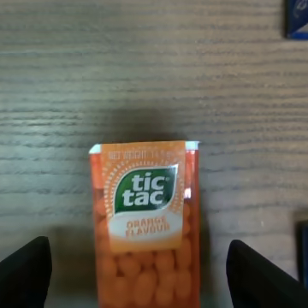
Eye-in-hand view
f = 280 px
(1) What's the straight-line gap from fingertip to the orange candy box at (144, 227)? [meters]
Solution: 0.024
